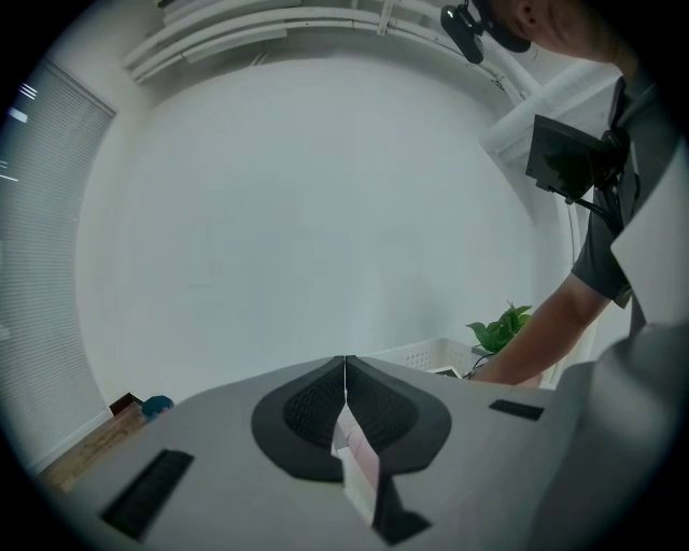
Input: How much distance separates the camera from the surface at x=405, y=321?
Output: Roughly 64.9 cm.
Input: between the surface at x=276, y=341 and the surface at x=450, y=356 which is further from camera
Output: The surface at x=276, y=341 is farther.
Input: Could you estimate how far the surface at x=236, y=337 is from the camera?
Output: That's 51.2 cm.
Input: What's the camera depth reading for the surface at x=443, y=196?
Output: It's roughly 67.9 cm from the lens.
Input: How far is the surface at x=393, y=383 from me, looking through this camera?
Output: The depth is 6.3 cm.
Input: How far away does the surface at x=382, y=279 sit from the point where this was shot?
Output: Maybe 62.9 cm.
